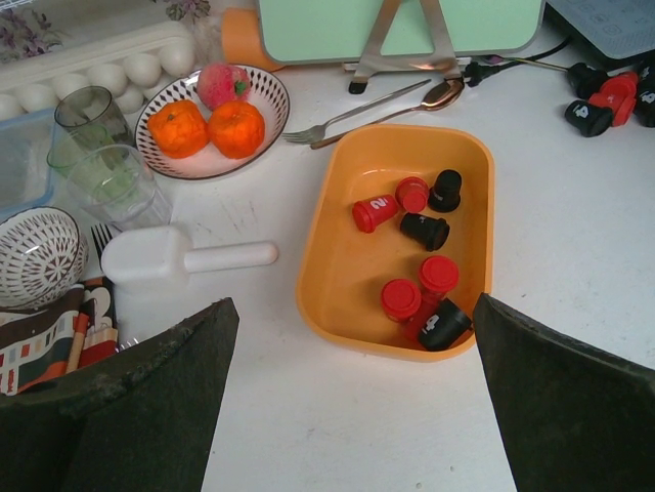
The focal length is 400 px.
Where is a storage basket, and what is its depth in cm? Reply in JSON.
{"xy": [338, 267], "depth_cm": 42.4}
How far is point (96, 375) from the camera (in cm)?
7.8
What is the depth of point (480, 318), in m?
0.135
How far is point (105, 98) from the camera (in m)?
0.507
